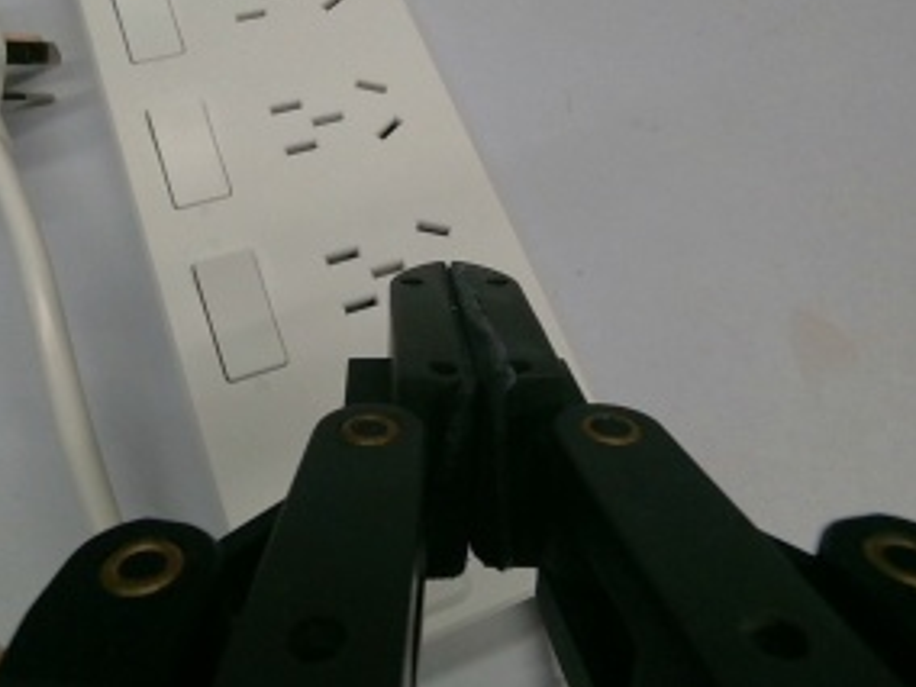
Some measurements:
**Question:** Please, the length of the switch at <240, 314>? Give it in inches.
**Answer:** Estimated 1.1 in.

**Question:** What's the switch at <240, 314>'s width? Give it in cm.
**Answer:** I'd estimate 1.3 cm.

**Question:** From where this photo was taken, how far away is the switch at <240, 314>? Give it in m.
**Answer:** Approximately 0.154 m.

